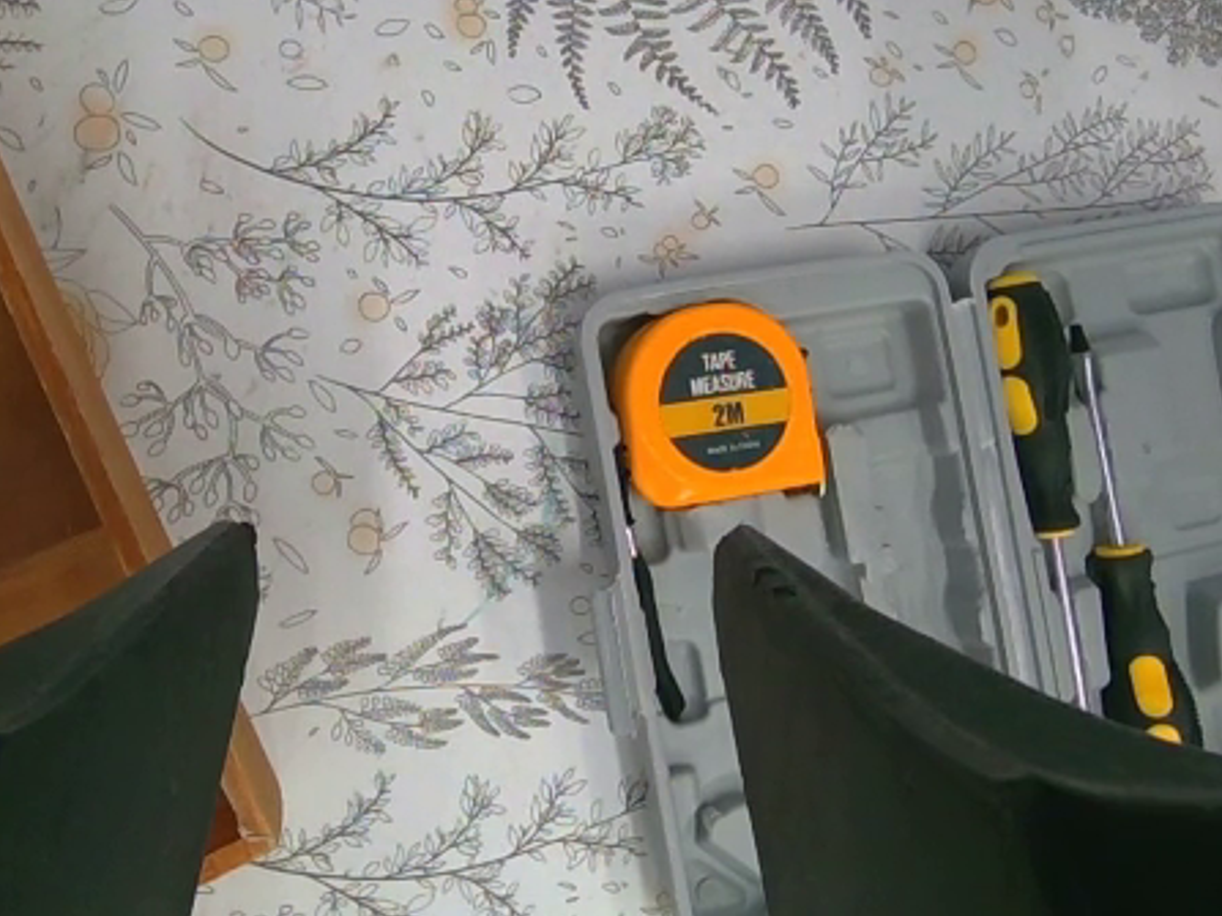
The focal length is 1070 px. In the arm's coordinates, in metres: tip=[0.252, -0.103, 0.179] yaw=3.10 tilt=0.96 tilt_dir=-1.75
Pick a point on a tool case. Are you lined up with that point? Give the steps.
Tool case: at (917, 526)
Spot straight below the gripper: (373, 520)
Error right in the picture ~ 0.173 m
Error up in the picture ~ -0.003 m
Picture right, in the arm's axes = (cos(yaw), sin(yaw)) = (cos(3.10), sin(3.10)) = (-0.999, 0.042)
Picture up, in the arm's axes = (-sin(yaw), cos(yaw)) = (-0.042, -0.999)
Move = error right * picture right + error up * picture up = 0.173 * (-0.999, 0.042) + (-0.003) * (-0.042, -0.999) = (-0.173, 0.010) m
New position = tip + move = (0.252, -0.103) + (-0.173, 0.010) = (0.079, -0.093) m
Distance to move = sqrt((-0.173)**2 + 0.010**2) = 0.173 m
Lined up (within 0.02 m)? 0.173 >= 0.02, so no
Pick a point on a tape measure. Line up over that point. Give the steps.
Tape measure: at (714, 403)
Spot straight below the gripper: (373, 520)
Error right in the picture ~ 0.096 m
Error up in the picture ~ 0.034 m
Picture right, in the arm's axes = (cos(yaw), sin(yaw)) = (cos(3.10), sin(3.10)) = (-0.999, 0.042)
Picture up, in the arm's axes = (-sin(yaw), cos(yaw)) = (-0.042, -0.999)
Move = error right * picture right + error up * picture up = 0.096 * (-0.999, 0.042) + 0.034 * (-0.042, -0.999) = (-0.097, -0.030) m
New position = tip + move = (0.252, -0.103) + (-0.097, -0.030) = (0.155, -0.133) m
Distance to move = sqrt((-0.097)**2 + (-0.030)**2) = 0.102 m
Lined up to begin with (within 0.02 m)? 0.102 >= 0.02, so no
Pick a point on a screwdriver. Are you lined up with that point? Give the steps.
Screwdriver: at (1146, 695)
Spot straight below the gripper: (373, 520)
Error right in the picture ~ 0.240 m
Error up in the picture ~ -0.055 m
Picture right, in the arm's axes = (cos(yaw), sin(yaw)) = (cos(3.10), sin(3.10)) = (-0.999, 0.042)
Picture up, in the arm's axes = (-sin(yaw), cos(yaw)) = (-0.042, -0.999)
Move = error right * picture right + error up * picture up = 0.240 * (-0.999, 0.042) + (-0.055) * (-0.042, -0.999) = (-0.237, 0.065) m
New position = tip + move = (0.252, -0.103) + (-0.237, 0.065) = (0.015, -0.038) m
Distance to move = sqrt((-0.237)**2 + 0.065**2) = 0.246 m
Lined up (within 0.02 m)? 0.246 >= 0.02, so no
